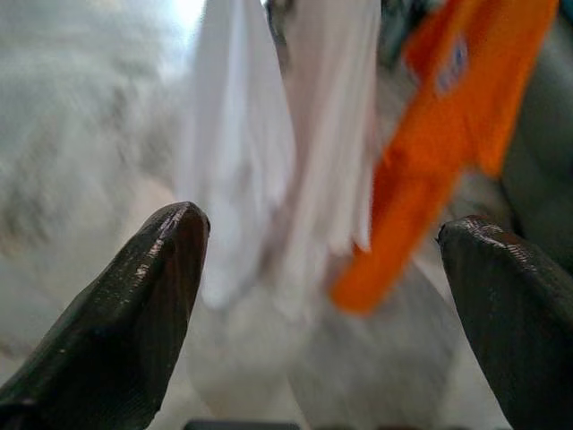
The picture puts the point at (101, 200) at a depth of 97.9cm.
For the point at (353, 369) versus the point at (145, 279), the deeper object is the point at (353, 369).
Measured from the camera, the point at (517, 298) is 7.0cm away.
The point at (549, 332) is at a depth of 6.4cm.
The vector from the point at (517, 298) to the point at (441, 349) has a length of 87.6cm.
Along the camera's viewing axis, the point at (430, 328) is 85.4cm out.
